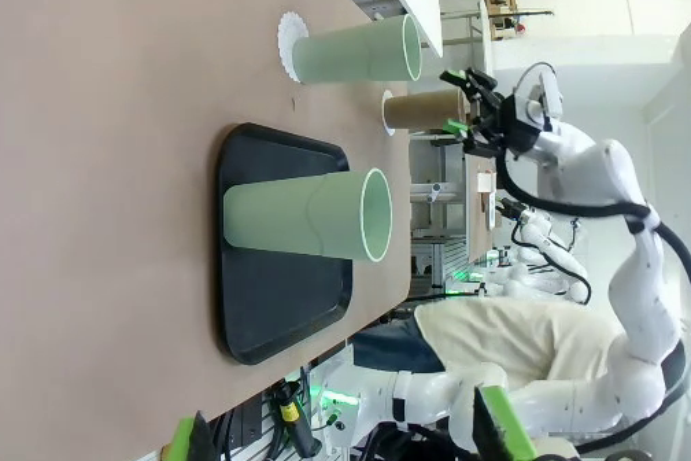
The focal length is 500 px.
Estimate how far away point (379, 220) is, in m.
0.500
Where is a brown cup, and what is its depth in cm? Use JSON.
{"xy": [417, 110], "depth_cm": 98.0}
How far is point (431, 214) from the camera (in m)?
2.964
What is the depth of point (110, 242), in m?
0.359
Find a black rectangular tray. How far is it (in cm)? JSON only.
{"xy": [277, 298], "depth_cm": 61.3}
